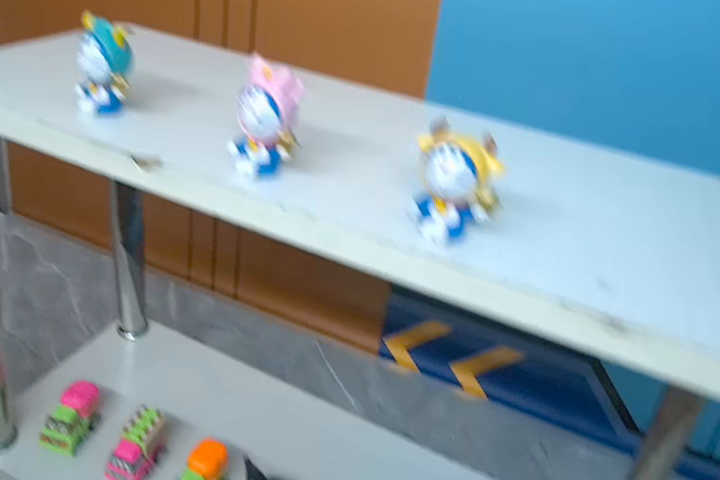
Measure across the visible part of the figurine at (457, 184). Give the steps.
Physical span: about 4.3 cm
Endpoints: (453, 239), (462, 135)
Span in pixels = sqrt((462 - 453)^2 + (239 - 135)^2) = 104 px
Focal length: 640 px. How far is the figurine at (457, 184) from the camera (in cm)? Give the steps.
Distance from the camera = focal length * physical span / span in pixels = 640 * 4.3 / 104 = 26.5 cm
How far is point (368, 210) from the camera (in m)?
0.292
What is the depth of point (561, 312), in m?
0.246
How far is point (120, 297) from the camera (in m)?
0.612
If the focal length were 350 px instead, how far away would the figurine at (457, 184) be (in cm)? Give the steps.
Distance from the camera = focal length * physical span / span in pixels = 350 * 4.3 / 104 = 14.5 cm
